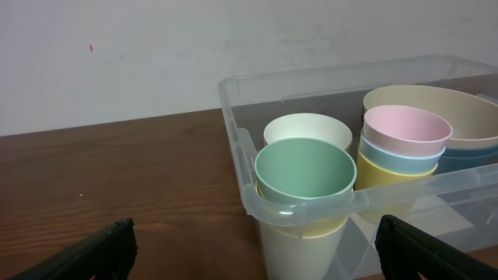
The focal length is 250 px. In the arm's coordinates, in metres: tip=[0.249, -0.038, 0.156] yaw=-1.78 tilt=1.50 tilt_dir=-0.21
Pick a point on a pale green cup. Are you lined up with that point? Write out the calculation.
Pale green cup: pixel (305, 168)
Going straight down, the gripper lands: below the image
Offset right in the image ≈ 0.048 m
Offset up in the image ≈ 0.124 m
Image right, in the arm's axes = (cos(yaw), sin(yaw)) = (cos(-1.78), sin(-1.78)) = (-0.208, -0.978)
Image up, in the arm's axes = (-sin(yaw), cos(yaw)) = (0.978, -0.208)
Move = offset right × image right + offset up × image up = 0.048 × (-0.208, -0.978) + 0.124 × (0.978, -0.208) = (0.111, -0.073) m
New position = tip + move = (0.249, -0.038) + (0.111, -0.073) = (0.360, -0.111) m
Length of the move = √(0.111² + (-0.073)²) = 0.133 m
Lined up (within 0.02 m)? 0.133 ≥ 0.02, so no
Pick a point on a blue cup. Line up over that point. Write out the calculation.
Blue cup: pixel (403, 164)
Going straight down, the gripper lands: below the image
Offset right in the image ≈ 0.139 m
Offset up in the image ≈ 0.124 m
Image right, in the arm's axes = (cos(yaw), sin(yaw)) = (cos(-1.78), sin(-1.78)) = (-0.208, -0.978)
Image up, in the arm's axes = (-sin(yaw), cos(yaw)) = (0.978, -0.208)
Move = offset right × image right + offset up × image up = 0.139 × (-0.208, -0.978) + 0.124 × (0.978, -0.208) = (0.092, -0.162) m
New position = tip + move = (0.249, -0.038) + (0.092, -0.162) = (0.341, -0.200) m
Length of the move = √(0.092² + (-0.162)²) = 0.186 m
Lined up already (within 0.02 m)? 0.186 ≥ 0.02, so no
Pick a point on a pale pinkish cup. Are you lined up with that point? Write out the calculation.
Pale pinkish cup: pixel (407, 131)
Going straight down, the gripper lands: below the image
Offset right in the image ≈ 0.168 m
Offset up in the image ≈ 0.175 m
Image right, in the arm's axes = (cos(yaw), sin(yaw)) = (cos(-1.78), sin(-1.78)) = (-0.208, -0.978)
Image up, in the arm's axes = (-sin(yaw), cos(yaw)) = (0.978, -0.208)
Move = offset right × image right + offset up × image up = 0.168 × (-0.208, -0.978) + 0.175 × (0.978, -0.208) = (0.136, -0.201) m
New position = tip + move = (0.249, -0.038) + (0.136, -0.201) = (0.385, -0.239) m
Length of the move = √(0.136² + (-0.201)²) = 0.243 m
Lined up (within 0.02 m)? 0.243 ≥ 0.02, so no
